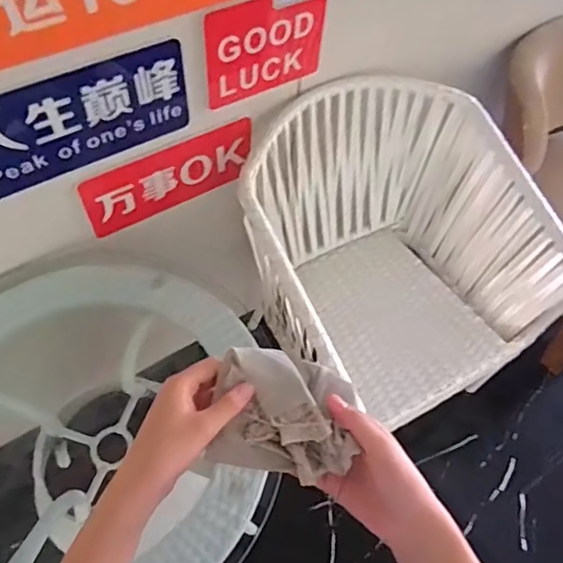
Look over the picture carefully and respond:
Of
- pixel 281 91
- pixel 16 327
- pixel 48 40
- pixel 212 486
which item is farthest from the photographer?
pixel 281 91

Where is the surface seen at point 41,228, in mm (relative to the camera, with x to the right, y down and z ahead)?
(-420, -93, 924)

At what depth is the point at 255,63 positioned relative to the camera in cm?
92.4

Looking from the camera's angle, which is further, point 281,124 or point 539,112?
point 539,112

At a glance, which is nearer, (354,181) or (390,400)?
(390,400)

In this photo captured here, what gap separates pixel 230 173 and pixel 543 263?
688 mm

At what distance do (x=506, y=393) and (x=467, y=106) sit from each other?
3.287ft

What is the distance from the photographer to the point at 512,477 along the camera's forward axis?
1.503 m

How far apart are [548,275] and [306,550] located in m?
0.901

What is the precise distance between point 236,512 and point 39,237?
57.5cm

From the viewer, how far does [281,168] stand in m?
1.097

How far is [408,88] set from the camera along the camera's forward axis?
1.111m

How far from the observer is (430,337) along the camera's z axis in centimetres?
125.1

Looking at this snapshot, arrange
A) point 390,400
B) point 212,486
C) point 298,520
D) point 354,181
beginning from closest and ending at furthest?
1. point 212,486
2. point 390,400
3. point 354,181
4. point 298,520

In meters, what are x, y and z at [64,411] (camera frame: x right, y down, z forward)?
(-0.411, 0.247, 1.000)

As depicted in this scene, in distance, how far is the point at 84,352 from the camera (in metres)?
1.014

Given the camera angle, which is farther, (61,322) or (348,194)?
(348,194)

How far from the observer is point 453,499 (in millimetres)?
1492

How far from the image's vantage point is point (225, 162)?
1072 mm

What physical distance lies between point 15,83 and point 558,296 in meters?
1.079

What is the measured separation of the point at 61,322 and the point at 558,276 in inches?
39.16

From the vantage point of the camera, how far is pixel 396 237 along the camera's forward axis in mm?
1370

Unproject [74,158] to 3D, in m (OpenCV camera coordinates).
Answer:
(-0.336, -0.199, 0.859)
